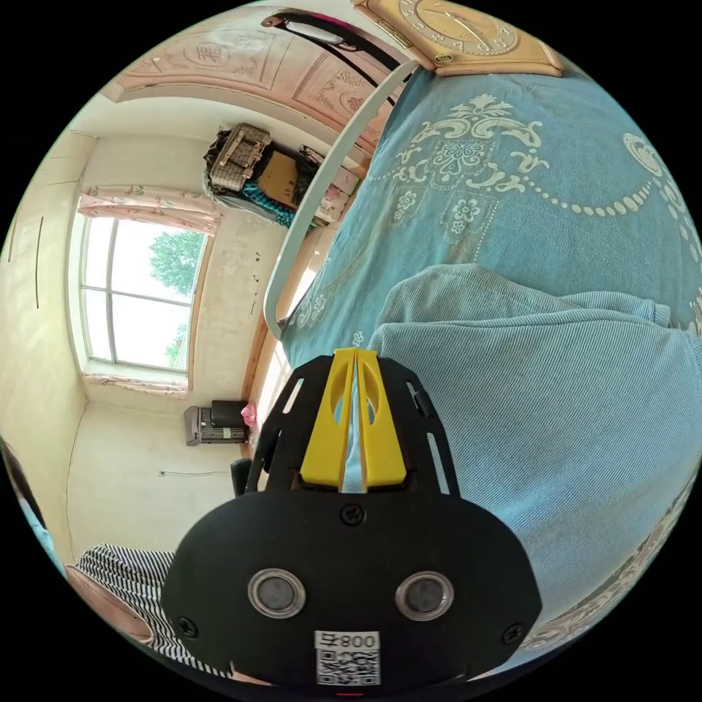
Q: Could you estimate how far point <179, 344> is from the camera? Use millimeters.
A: Its depth is about 2614 millimeters.
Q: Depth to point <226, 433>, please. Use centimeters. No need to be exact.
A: I'd say 327 centimeters.
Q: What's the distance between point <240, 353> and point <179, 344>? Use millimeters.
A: That's roughly 1085 millimeters.
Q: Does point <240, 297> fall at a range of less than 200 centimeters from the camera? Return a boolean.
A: false
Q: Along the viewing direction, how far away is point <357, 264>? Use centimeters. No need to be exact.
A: Depth: 38 centimeters.
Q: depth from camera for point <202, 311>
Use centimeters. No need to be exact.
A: 240 centimeters, roughly.
